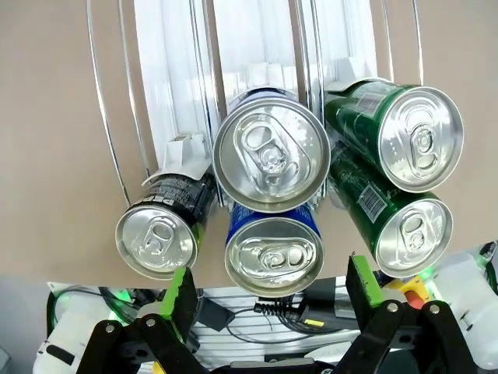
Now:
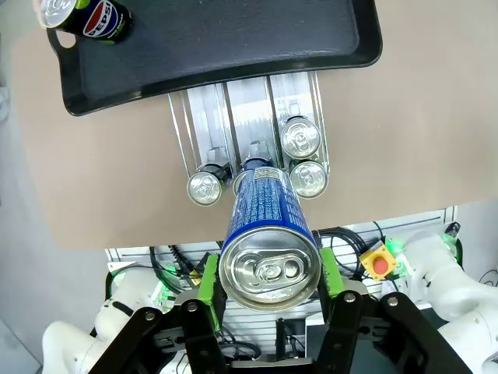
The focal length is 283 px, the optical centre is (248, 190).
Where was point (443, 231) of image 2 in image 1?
[477, 252]
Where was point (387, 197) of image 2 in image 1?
[454, 226]
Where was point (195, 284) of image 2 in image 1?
hidden
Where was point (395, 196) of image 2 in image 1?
[463, 224]
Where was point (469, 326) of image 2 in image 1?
out of view
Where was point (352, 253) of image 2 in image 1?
hidden
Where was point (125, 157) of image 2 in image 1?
[36, 150]
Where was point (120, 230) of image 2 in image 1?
[43, 259]
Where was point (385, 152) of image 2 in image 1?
[465, 160]
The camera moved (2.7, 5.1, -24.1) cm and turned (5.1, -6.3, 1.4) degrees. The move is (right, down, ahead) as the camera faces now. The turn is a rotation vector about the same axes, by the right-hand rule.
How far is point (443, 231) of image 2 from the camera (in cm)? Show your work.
Match in image 1: (477, 252)
Lens distortion: too large to triangulate
Depth ≈ 63.8 cm
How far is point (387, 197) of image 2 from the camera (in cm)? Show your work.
Match in image 1: (454, 226)
Lens distortion: too large to triangulate
Depth ≈ 49.8 cm
